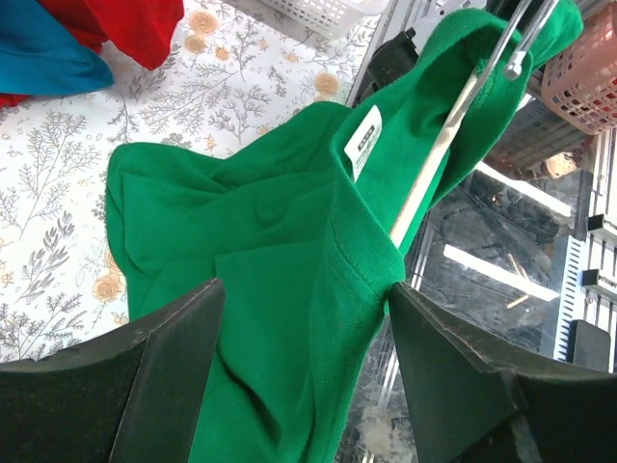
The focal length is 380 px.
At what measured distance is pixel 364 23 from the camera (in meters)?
0.648

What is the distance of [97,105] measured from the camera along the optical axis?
0.481 m

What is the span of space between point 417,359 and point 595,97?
77.7cm

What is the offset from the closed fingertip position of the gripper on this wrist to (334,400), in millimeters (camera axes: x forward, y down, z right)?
(8, 50, 13)

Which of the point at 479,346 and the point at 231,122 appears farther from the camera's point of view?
the point at 231,122

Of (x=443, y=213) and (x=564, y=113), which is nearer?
(x=443, y=213)

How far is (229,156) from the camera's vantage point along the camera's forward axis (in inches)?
19.95

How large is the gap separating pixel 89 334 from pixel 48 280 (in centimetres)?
7.7

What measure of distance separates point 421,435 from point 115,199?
0.443 meters

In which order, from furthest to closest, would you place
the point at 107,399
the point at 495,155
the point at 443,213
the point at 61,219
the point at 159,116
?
the point at 495,155, the point at 443,213, the point at 159,116, the point at 61,219, the point at 107,399

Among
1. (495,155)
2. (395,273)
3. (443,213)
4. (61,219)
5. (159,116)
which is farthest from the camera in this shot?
(495,155)

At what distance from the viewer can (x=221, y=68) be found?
545mm

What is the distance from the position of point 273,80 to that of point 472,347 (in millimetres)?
560

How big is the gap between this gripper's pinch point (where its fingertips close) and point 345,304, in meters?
0.020

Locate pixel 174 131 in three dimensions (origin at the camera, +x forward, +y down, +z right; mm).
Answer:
(503, -141, -185)

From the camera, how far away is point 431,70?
19.2 centimetres

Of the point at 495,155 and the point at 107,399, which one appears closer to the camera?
the point at 107,399

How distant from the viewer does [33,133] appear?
450 millimetres

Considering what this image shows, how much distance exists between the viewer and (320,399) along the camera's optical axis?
15.9 centimetres

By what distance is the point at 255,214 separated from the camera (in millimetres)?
478

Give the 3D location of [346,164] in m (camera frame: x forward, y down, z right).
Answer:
(0.185, -0.035, 0.018)

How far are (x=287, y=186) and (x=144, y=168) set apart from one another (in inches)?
7.11

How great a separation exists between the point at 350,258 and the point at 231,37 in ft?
1.745

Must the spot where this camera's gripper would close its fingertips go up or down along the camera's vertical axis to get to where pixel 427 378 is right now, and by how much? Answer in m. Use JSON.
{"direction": "down", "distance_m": 0.019}

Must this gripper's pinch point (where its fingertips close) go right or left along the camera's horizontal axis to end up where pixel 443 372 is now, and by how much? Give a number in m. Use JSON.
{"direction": "right", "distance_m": 0.034}

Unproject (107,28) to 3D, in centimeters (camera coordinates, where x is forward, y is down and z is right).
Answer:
(37.7, -21.2, -20.7)

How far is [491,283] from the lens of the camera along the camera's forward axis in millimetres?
602
